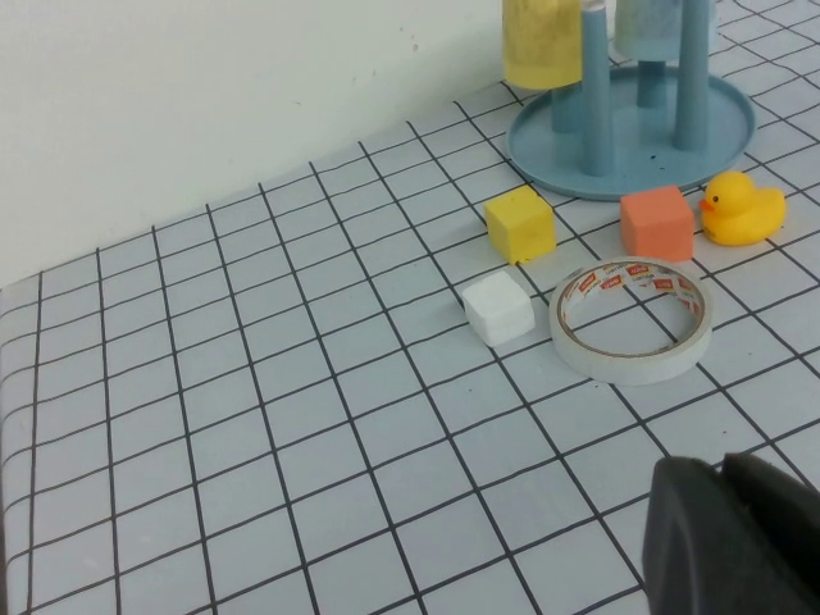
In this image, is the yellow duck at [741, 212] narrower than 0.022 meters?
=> no
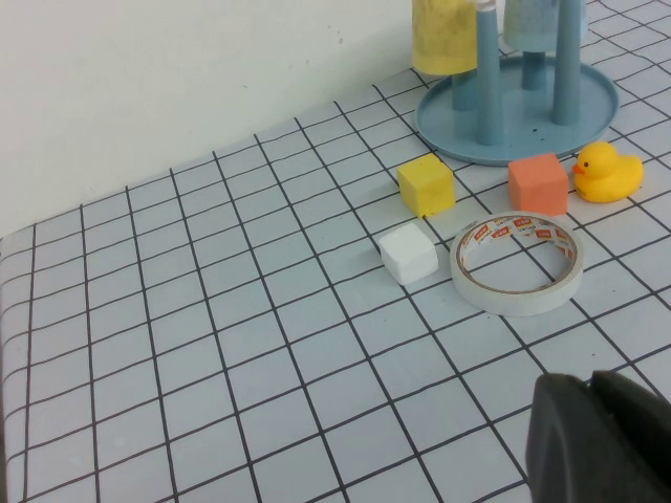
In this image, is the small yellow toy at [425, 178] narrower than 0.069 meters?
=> yes
